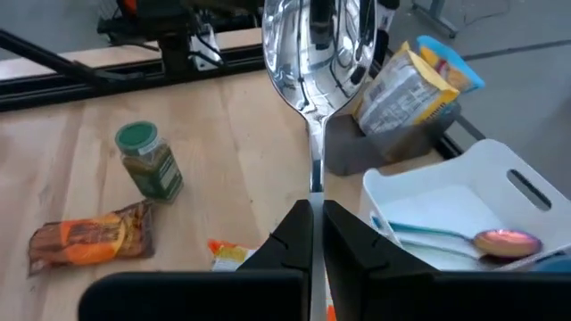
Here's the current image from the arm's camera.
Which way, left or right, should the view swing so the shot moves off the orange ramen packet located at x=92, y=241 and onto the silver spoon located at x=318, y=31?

right

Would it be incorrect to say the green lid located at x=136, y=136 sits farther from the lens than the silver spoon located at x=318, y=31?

no

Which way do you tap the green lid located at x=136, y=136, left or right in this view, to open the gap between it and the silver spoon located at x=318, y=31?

left

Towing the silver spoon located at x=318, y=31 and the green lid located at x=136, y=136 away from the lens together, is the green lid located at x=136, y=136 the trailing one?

no

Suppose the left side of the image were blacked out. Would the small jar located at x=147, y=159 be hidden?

yes

